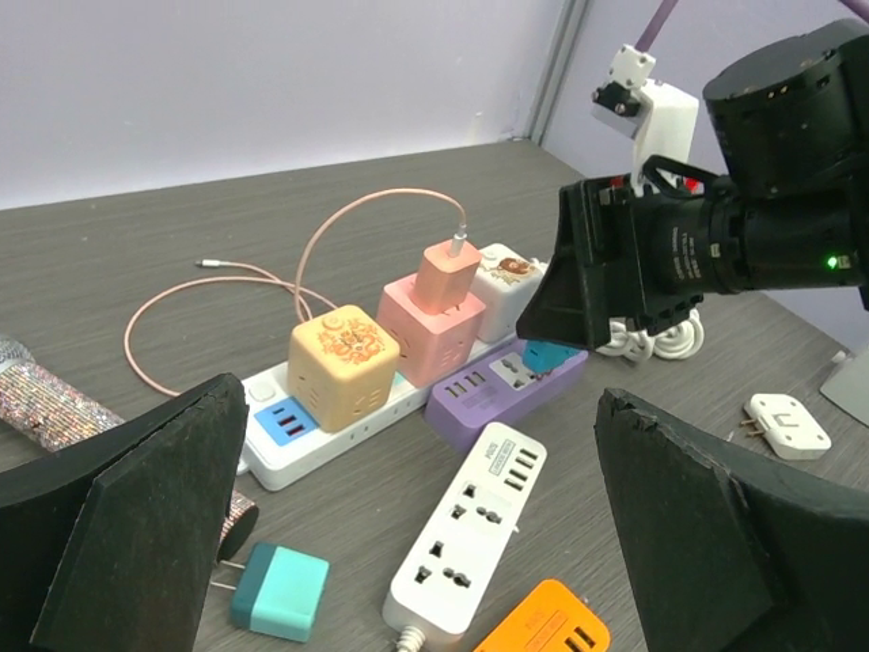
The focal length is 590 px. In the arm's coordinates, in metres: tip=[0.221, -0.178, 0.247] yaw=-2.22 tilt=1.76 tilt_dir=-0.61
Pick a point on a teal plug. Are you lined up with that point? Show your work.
Teal plug: pixel (279, 590)
Where the gripper would land if lowered vertically: below the picture
Gap right in the picture ≈ -0.040 m
Gap up in the picture ≈ 0.053 m
Picture right, in the arm's axes = (cos(yaw), sin(yaw)) = (cos(-2.22), sin(-2.22)) = (-0.605, -0.797)
Picture up, in the arm's axes = (-sin(yaw), cos(yaw)) = (0.797, -0.605)
Move = gap right × picture right + gap up × picture up = -0.040 × (-0.605, -0.797) + 0.053 × (0.797, -0.605) = (0.066, 0.000) m
Target = tip + move = (0.221, -0.178) + (0.066, 0.000) = (0.287, -0.178) m
Length of the move = √(0.066² + 0.000²) = 0.066 m
Lined up (within 0.02 m)? 0.066 ≥ 0.02, so no
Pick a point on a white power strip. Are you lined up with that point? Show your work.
White power strip: pixel (439, 584)
Where the gripper would land if lowered vertically: below the picture
Gap right in the picture ≈ 0.047 m
Gap up in the picture ≈ 0.062 m
Picture right, in the arm's axes = (cos(yaw), sin(yaw)) = (cos(-2.22), sin(-2.22)) = (-0.605, -0.797)
Picture up, in the arm's axes = (-sin(yaw), cos(yaw)) = (0.797, -0.605)
Move = gap right × picture right + gap up × picture up = 0.047 × (-0.605, -0.797) + 0.062 × (0.797, -0.605) = (0.021, -0.075) m
Target = tip + move = (0.221, -0.178) + (0.021, -0.075) = (0.242, -0.253) m
Length of the move = √(0.021² + (-0.075)²) = 0.078 m
Lined up (within 0.02 m)? 0.078 ≥ 0.02, so no
